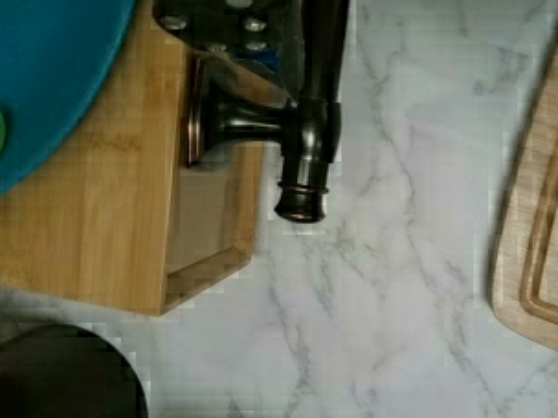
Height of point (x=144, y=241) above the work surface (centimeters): 13.0
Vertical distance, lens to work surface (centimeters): 33.8
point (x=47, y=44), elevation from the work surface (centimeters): 13.4
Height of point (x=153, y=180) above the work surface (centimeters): 13.0
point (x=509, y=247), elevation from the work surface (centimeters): 1.7
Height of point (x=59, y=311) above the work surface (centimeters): 0.0
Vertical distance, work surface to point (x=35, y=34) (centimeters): 13.2
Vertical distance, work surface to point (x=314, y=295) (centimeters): 0.0
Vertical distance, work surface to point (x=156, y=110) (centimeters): 13.0
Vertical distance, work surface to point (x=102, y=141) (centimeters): 13.0
